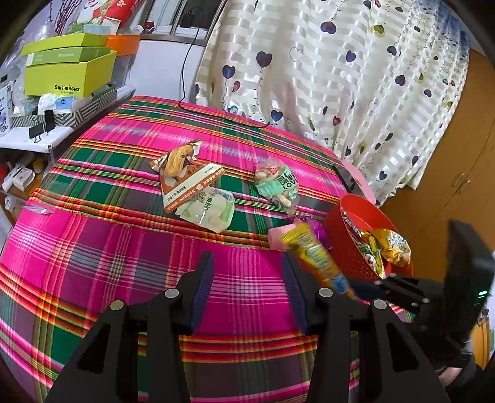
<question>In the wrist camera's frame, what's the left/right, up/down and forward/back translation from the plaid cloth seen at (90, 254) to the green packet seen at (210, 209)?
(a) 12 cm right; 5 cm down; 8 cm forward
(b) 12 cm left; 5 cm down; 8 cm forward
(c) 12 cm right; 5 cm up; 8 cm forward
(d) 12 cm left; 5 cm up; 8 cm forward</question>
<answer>(c)</answer>
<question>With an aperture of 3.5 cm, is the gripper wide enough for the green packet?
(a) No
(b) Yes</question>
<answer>(a)</answer>
